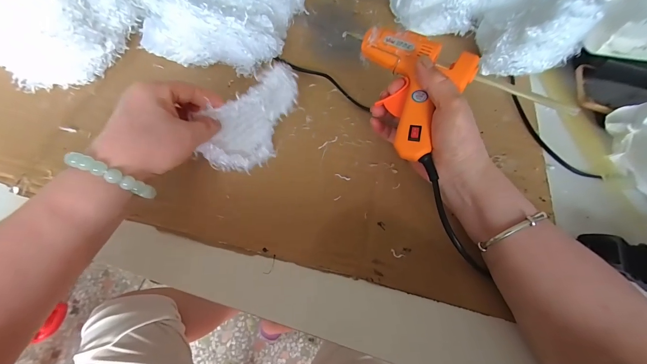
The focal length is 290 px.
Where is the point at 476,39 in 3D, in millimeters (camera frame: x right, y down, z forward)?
(232, -216, 437)

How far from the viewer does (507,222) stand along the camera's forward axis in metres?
0.235

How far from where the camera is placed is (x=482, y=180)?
25.0 centimetres

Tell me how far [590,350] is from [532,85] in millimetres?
357

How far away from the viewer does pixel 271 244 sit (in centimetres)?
27.1

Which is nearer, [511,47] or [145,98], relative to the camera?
[145,98]

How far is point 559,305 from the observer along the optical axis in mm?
210

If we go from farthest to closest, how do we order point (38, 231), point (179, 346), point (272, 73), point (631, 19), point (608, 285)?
1. point (179, 346)
2. point (631, 19)
3. point (272, 73)
4. point (608, 285)
5. point (38, 231)

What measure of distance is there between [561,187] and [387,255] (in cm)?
23.4

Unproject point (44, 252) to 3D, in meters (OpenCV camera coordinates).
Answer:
(-0.170, 0.043, 0.176)

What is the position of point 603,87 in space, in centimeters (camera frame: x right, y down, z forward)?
(42.3, -14.2, 43.5)

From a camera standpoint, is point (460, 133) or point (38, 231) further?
point (460, 133)

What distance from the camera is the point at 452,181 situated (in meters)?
0.267

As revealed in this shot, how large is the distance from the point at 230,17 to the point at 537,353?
0.457 metres

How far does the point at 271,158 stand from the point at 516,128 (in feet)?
1.003

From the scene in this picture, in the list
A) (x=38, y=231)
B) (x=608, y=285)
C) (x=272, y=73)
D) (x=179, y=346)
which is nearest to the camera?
(x=38, y=231)

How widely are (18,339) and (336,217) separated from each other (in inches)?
9.14

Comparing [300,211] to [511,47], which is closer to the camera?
[300,211]

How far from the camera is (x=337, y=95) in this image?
1.211 ft

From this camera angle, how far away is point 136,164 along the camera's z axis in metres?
0.210

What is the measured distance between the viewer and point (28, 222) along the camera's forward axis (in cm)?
17.9

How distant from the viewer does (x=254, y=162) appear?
1.007 feet

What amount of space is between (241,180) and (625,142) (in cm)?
44.9
